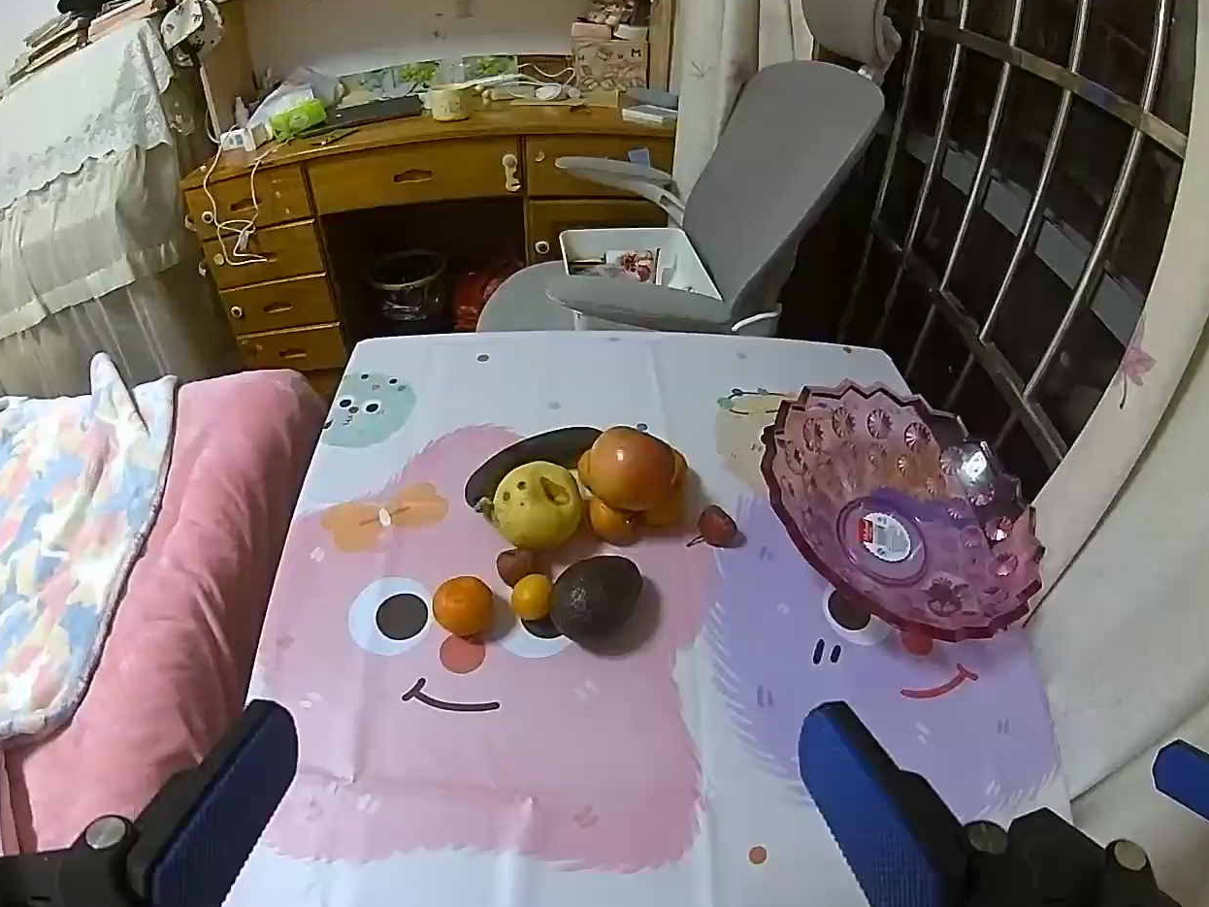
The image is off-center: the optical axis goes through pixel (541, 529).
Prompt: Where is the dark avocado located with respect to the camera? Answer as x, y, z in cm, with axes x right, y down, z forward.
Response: 3.6, 4.1, 40.3

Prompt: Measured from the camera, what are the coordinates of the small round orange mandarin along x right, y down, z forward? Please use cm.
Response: -5.6, 4.8, 41.7

